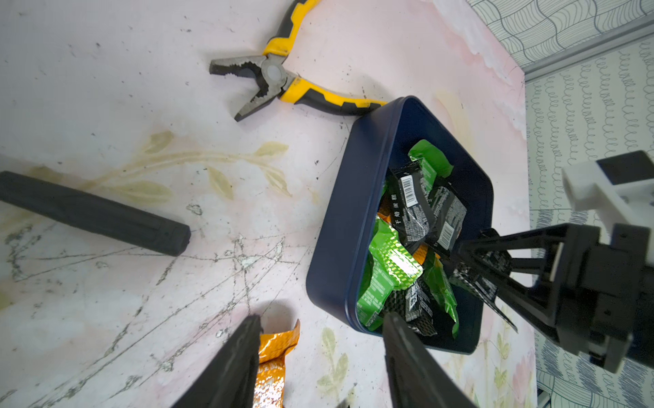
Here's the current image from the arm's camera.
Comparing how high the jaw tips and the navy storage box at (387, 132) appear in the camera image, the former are lower.
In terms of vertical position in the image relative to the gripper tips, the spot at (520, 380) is further down.
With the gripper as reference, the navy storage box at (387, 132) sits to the right.
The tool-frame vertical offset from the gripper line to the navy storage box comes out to 5 cm up.
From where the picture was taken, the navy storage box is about 19 cm away.
